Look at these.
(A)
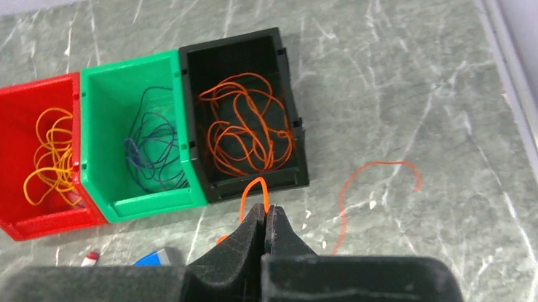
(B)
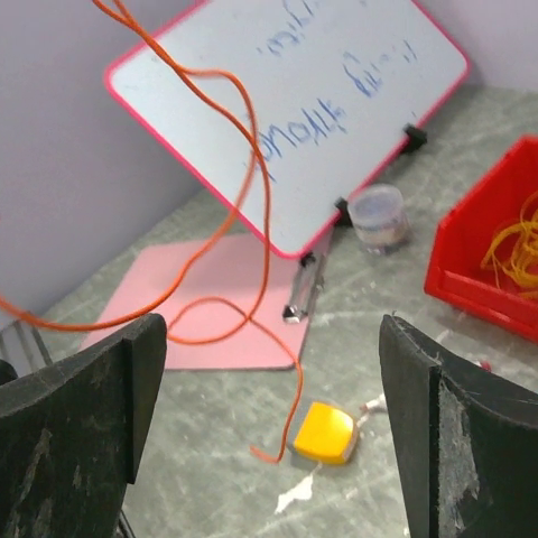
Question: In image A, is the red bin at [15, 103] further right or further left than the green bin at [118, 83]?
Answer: left

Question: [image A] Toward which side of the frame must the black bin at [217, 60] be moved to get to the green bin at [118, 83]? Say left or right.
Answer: left

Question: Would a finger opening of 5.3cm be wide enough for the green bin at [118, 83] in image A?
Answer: no

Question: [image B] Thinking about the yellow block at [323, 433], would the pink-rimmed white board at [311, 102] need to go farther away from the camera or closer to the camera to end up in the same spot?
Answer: closer

